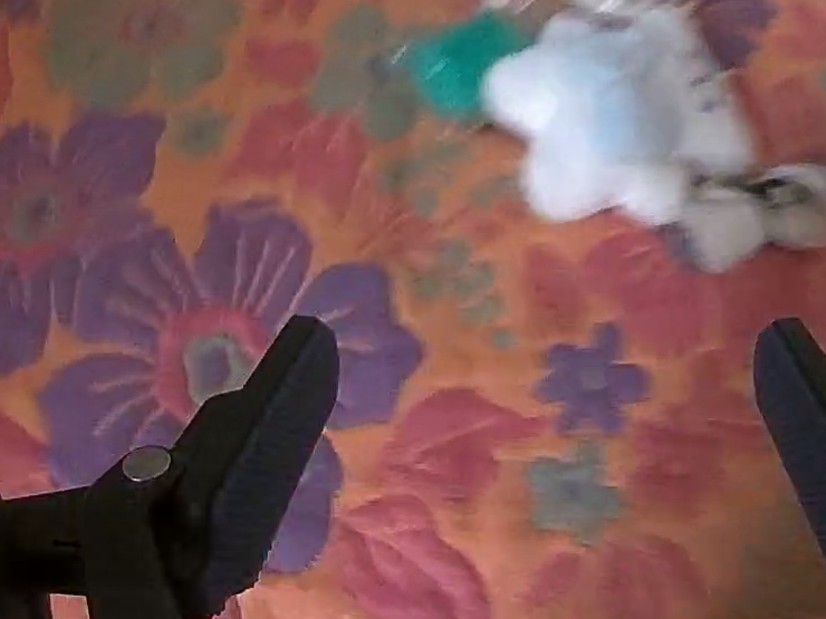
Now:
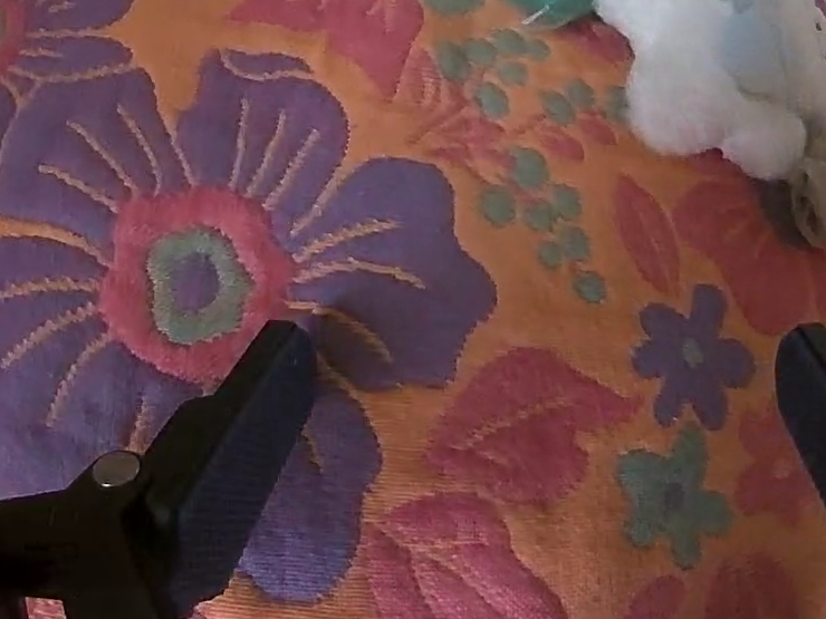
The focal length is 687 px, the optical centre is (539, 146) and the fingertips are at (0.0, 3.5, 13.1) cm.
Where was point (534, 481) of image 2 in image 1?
[456, 484]
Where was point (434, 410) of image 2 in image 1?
[381, 438]
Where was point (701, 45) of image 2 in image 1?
[579, 128]
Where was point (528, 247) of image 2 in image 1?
[451, 313]
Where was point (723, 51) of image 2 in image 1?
[599, 130]
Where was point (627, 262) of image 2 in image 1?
[535, 313]
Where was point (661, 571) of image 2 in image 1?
[562, 549]
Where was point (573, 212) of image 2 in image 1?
[489, 281]
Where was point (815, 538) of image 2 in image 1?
[712, 522]
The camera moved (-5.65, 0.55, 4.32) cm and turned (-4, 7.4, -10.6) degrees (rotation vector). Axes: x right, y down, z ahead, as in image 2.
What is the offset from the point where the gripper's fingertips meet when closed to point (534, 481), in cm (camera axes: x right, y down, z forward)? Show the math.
Same point in image 1: (456, 484)
Lens distortion: too large to triangulate
Estimated depth: about 12.0 cm
Right of the camera: about -0.1 cm
Down from the camera: about 6.4 cm
Offset = (right, down, depth) - fingertips = (-0.1, 6.4, 12.0) - (0.0, 3.5, 13.1) = (-0.1, 2.9, -1.1) cm
Would the fingertips close on that exact spot? no
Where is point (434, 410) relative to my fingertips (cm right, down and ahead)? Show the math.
Same point in image 1: (381, 438)
Lens distortion: too large to triangulate
Estimated depth: about 12.2 cm
Right of the camera: about -2.0 cm
Down from the camera: about 5.0 cm
Offset = (right, down, depth) - fingertips = (-2.0, 5.0, 12.2) - (0.0, 3.5, 13.1) = (-2.0, 1.5, -0.9) cm
Would the fingertips close on that exact spot? maybe
